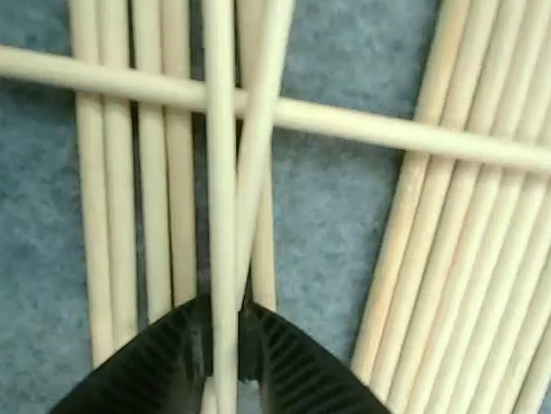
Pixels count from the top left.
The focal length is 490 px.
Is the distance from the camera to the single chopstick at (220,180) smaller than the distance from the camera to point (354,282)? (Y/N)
Y
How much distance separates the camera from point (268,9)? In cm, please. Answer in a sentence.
The distance between the lens and point (268,9) is 10.9 cm.
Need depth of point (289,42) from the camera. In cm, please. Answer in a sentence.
Looking through the camera, point (289,42) is about 12.0 cm away.
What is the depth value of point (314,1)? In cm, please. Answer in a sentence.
The estimated depth of point (314,1) from the camera is 11.8 cm.
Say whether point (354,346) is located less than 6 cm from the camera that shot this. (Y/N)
N
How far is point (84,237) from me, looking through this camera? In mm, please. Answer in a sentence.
Relative to the camera, point (84,237) sits at a depth of 127 mm.
